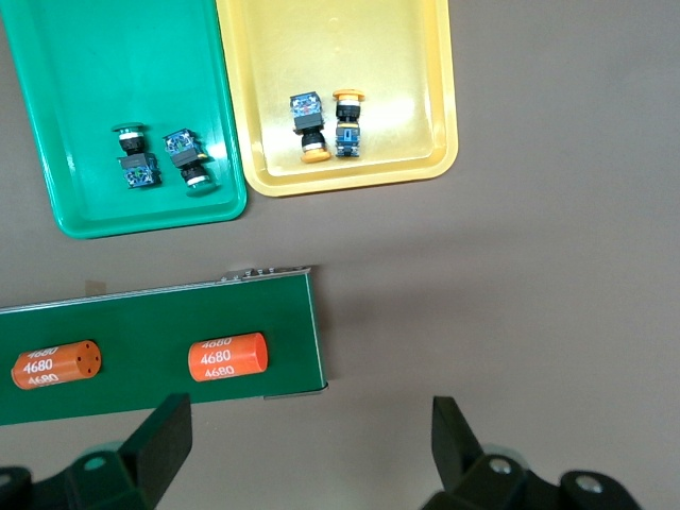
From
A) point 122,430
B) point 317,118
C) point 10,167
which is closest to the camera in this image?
point 317,118

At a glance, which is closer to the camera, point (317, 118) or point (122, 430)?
point (317, 118)

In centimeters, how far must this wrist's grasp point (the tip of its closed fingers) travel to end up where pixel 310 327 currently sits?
34.4

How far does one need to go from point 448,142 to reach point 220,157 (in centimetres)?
29.0

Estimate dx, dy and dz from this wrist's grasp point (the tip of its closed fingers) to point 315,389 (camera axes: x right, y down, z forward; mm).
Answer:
(-24, 108, 354)

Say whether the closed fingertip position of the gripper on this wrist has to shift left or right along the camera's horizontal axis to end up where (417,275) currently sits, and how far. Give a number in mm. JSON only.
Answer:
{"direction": "right", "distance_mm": 111}

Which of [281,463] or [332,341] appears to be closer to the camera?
[332,341]

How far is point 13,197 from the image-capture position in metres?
0.548

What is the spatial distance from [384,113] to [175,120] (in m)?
0.267

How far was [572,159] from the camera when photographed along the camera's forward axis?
52.4 centimetres

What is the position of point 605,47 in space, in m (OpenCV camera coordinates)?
(0.322, -0.257, 0.499)

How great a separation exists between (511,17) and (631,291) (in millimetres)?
391

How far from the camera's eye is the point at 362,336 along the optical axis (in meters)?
0.574

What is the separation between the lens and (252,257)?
0.557 m

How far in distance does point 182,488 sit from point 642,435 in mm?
688

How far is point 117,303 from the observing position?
0.499 meters

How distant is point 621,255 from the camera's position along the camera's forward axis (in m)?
0.545

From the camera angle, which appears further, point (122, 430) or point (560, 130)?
point (122, 430)

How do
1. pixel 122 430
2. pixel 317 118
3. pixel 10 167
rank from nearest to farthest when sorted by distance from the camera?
pixel 317 118 < pixel 10 167 < pixel 122 430

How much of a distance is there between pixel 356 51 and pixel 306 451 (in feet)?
1.826

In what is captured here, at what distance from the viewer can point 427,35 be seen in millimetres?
495

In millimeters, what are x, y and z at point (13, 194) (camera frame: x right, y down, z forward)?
(-443, -83, 547)

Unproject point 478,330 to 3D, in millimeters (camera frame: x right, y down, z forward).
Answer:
(188, 103, 569)

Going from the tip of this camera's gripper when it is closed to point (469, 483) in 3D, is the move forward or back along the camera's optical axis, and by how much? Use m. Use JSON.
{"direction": "back", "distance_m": 0.066}

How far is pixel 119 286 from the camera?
56.8cm

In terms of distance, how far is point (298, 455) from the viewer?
2.001ft

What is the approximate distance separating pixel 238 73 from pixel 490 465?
498 mm
